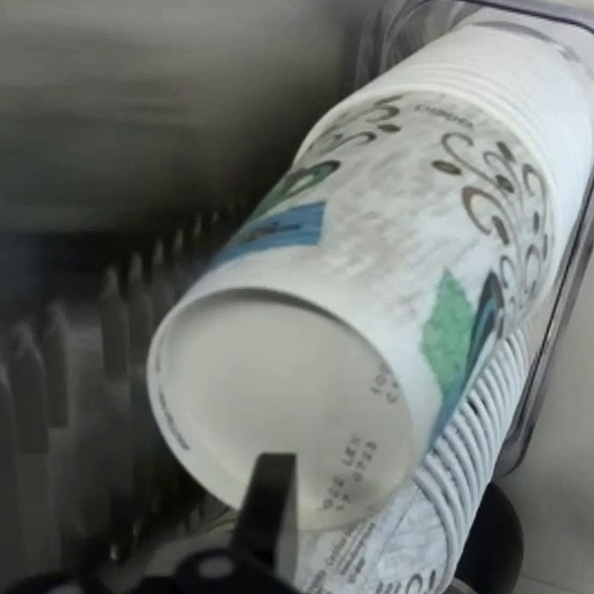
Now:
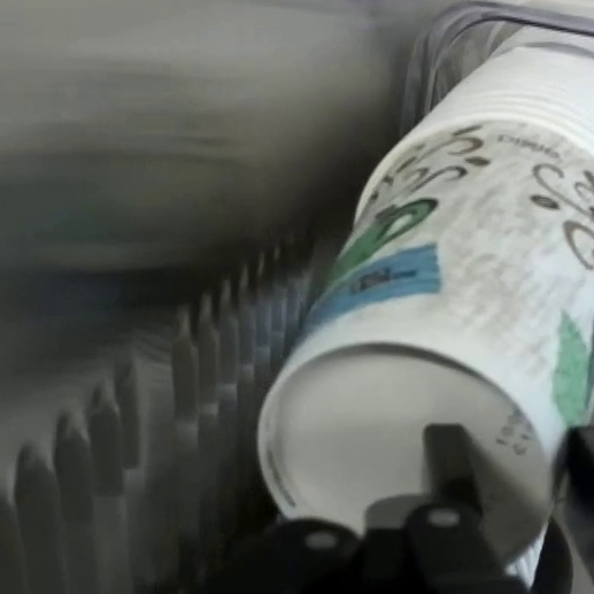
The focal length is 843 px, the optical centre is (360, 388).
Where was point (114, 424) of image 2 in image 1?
[37, 373]
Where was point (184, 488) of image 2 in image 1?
[115, 443]
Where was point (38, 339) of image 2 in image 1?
out of view
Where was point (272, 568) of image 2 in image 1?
on the gripper
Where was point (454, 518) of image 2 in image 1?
on the gripper
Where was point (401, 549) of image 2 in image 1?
on the gripper
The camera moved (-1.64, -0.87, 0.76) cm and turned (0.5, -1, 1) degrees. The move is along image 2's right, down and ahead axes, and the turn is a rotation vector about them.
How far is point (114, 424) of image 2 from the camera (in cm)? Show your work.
Match in image 1: (37, 373)
Lens distortion: small
Without the rotation = (37, 373) rotated by (-0.5, 1, -1) degrees = (54, 386)
Disparity in x = 54 − 114 = -60 px
Pixels from centre = 54 − 360 = -306 px
Depth = (focal length × move right − pixels from centre × move ahead) / disparity = (843 × (-1.64) − (-306) × 0.76) / (-60) = (-1382.52 − (-232.56)) / (-60) = -1149.96 / (-60) = 19.2 cm
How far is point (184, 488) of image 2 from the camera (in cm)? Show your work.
Match in image 1: (115, 443)
Lens distortion: small
Without the rotation = (115, 443) rotated by (-0.5, 1, -1) degrees = (132, 454)
Disparity in x = 132 − 184 = -52 px
Pixels from centre = 132 − 360 = -228 px
Depth = (focal length × move right − pixels from centre × move ahead) / disparity = (843 × (-1.64) − (-228) × 0.76) / (-52) = (-1382.52 − (-173.28)) / (-52) = -1209.24 / (-52) = 23.3 cm
